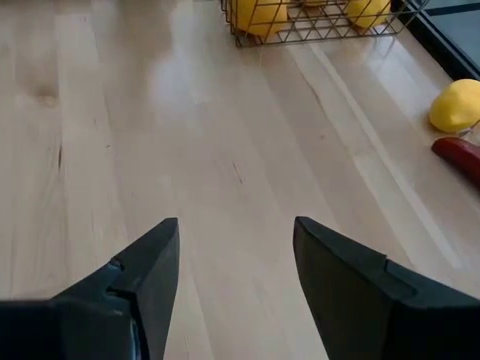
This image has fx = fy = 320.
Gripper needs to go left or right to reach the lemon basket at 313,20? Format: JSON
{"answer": "right"}

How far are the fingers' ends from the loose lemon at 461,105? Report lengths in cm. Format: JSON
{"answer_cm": 35}

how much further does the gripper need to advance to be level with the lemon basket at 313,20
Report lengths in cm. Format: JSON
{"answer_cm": 40}

